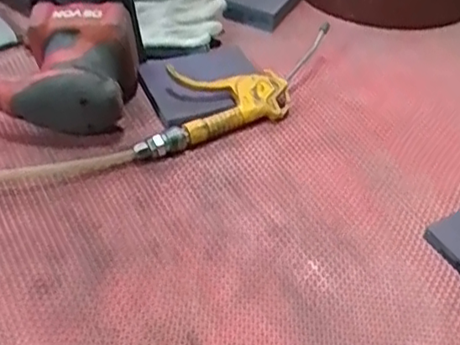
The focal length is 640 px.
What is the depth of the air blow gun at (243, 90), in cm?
69.2
